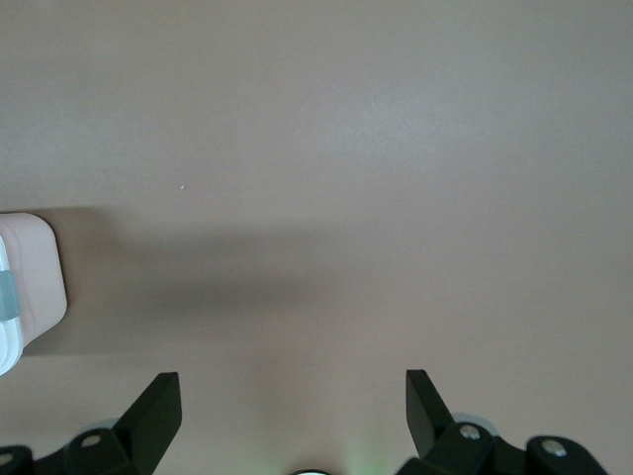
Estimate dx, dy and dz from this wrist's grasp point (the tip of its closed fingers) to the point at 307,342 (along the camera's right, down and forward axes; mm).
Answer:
(-9, 117, 487)

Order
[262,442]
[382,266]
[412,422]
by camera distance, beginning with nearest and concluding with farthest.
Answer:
[412,422] → [382,266] → [262,442]

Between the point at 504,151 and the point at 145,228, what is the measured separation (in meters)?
0.581

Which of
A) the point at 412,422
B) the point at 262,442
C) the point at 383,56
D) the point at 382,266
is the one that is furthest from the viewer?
the point at 262,442

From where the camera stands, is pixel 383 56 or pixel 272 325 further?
pixel 272 325

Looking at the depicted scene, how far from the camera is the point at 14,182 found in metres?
0.623

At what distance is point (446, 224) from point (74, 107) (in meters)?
0.613

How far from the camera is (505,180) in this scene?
586 millimetres

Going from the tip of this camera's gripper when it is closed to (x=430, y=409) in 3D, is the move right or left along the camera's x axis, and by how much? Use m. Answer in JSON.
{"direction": "right", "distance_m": 0.045}

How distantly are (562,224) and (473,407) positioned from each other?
13.43 inches

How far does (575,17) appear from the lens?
0.540 m

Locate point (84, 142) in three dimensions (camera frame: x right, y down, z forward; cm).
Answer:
(-37.4, -15.5, 60.5)

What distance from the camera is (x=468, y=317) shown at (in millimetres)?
630

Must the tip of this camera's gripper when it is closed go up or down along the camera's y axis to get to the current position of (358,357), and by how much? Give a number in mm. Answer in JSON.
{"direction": "down", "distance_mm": 142}

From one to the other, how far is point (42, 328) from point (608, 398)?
36.55 inches

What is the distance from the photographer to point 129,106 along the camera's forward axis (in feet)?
1.941

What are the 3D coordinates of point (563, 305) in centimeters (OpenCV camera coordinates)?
(39.9, 10.8, 61.8)

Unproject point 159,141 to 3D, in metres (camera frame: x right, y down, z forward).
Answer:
(-0.250, -0.154, 0.600)

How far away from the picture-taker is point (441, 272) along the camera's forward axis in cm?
61.8

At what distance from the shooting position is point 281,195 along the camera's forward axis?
0.607 m

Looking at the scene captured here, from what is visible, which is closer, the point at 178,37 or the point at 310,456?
the point at 178,37

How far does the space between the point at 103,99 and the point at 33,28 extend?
0.142 metres

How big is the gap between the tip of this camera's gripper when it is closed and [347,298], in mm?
474

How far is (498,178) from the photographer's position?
58.6cm

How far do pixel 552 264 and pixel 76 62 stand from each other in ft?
2.655

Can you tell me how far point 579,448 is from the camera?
3.71 inches

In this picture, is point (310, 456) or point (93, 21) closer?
point (93, 21)
